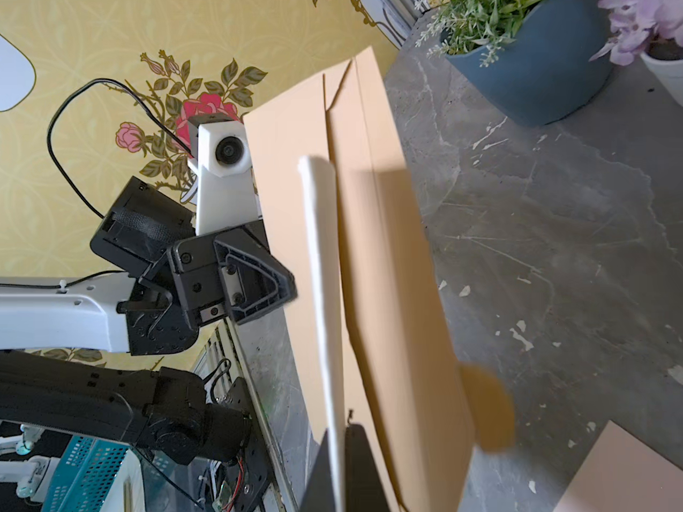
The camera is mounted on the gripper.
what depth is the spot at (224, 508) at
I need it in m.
About 0.468 meters.
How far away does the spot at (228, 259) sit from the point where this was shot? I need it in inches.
About 9.8 inches.
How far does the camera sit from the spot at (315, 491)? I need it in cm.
About 7.3 centimeters.
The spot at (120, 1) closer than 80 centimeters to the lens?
Yes.
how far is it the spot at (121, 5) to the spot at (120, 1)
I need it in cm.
About 0.4 centimeters.
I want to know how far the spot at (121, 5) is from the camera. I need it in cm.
About 55.2 centimeters.
